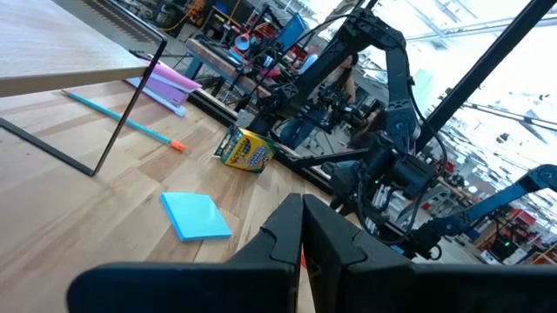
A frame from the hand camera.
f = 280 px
<question>What would it take, sideways and vertically, for the arm to point at the light-blue square notepad at [192, 209]? Tell me briefly.</question>
<answer>Needs 12.7 cm left and 13.5 cm down to point at the light-blue square notepad at [192, 209].</answer>
<question>Need depth of the light-blue square notepad at [192, 209] from the camera. Tell me briefly.</question>
<answer>That's 37.3 cm.</answer>
